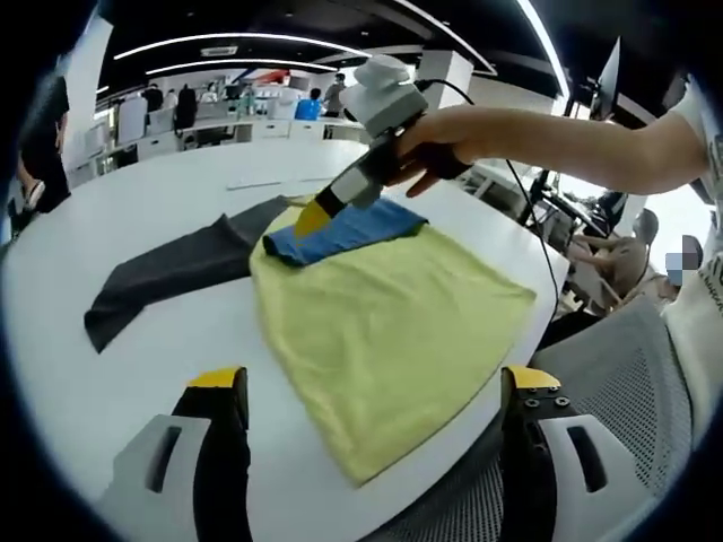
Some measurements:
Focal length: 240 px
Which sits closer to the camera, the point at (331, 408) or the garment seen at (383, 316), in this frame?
the point at (331, 408)

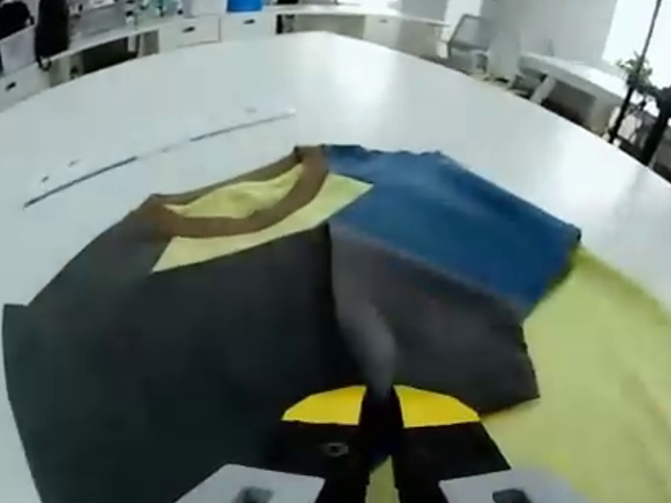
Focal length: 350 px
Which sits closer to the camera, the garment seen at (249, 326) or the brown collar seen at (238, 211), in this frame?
the garment

